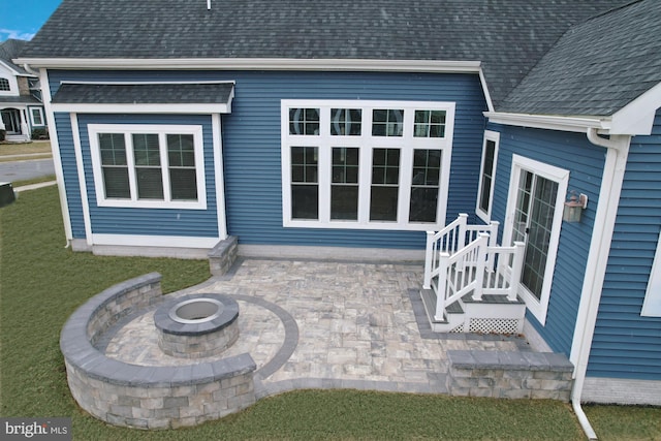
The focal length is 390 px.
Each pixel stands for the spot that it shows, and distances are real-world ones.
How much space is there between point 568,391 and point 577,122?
311 centimetres

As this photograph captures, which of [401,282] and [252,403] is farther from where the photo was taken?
[401,282]

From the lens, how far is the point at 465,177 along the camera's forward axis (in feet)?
27.7

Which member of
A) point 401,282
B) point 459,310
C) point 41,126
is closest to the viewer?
point 459,310

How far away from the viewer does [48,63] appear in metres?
8.02

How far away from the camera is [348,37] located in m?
8.27

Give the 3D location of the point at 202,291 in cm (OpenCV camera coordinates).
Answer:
(-240, 134, 736)

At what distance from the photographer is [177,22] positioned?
8.83 metres

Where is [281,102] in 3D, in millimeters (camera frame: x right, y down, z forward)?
(-1027, -2465, 8203)

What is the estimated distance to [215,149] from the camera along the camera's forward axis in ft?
27.2

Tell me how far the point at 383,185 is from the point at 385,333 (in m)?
3.54

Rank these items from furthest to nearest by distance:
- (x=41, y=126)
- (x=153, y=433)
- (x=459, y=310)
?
(x=41, y=126) > (x=459, y=310) > (x=153, y=433)

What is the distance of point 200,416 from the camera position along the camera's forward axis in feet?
14.0

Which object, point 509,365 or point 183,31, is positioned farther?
point 183,31

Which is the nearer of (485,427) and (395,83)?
(485,427)

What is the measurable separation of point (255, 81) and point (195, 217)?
324 cm

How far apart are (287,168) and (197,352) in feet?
14.5

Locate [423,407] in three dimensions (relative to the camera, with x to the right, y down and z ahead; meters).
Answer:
(1.08, 2.16, 4.52)

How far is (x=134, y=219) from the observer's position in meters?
8.89

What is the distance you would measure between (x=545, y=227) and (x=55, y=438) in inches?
254

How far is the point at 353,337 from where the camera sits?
5977 mm

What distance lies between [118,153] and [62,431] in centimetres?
597

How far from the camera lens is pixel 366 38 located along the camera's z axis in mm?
8211
